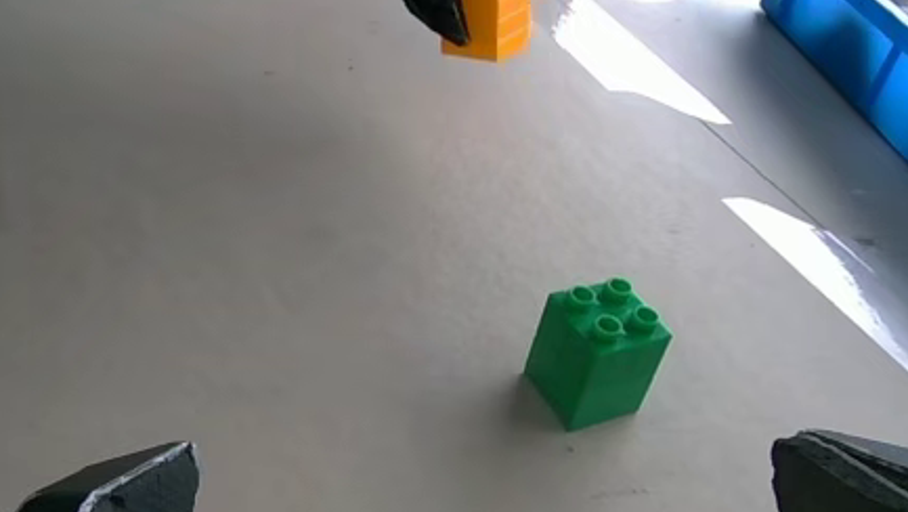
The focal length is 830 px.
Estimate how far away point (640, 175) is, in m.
0.405
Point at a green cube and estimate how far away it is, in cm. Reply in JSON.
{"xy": [600, 343], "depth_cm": 26.0}
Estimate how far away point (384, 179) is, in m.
0.366
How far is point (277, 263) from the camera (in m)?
0.316
